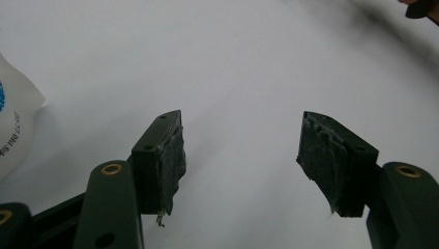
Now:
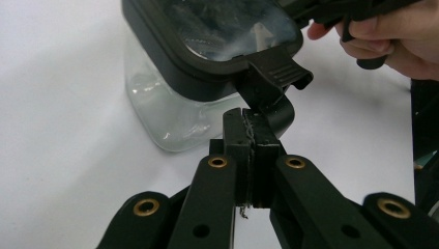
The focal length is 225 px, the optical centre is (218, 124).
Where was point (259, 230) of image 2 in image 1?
hidden
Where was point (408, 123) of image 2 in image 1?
out of view
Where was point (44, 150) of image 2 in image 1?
[153, 63]
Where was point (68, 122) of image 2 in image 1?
[170, 49]
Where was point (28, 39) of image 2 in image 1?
out of view
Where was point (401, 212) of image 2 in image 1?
on the gripper
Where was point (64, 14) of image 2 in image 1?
out of view
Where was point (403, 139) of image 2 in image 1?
out of view
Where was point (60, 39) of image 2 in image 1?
out of view
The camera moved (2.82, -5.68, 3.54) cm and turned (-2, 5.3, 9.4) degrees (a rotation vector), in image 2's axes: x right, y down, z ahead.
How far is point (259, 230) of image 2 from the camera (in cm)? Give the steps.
Same point in image 1: hidden, so can't triangulate
Depth ≈ 14.3 cm
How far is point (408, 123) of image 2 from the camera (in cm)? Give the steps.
Same point in image 1: out of view, so can't triangulate
Depth ≈ 26.7 cm
